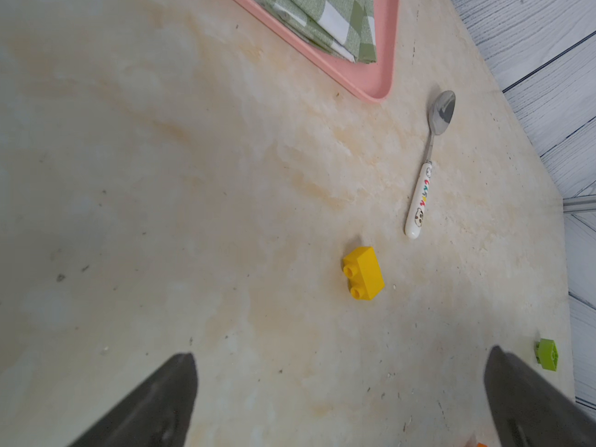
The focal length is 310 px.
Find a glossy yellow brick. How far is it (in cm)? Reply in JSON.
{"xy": [363, 272], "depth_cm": 22.2}
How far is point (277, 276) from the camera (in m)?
0.189
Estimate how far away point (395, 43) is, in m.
0.297
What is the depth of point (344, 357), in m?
0.218
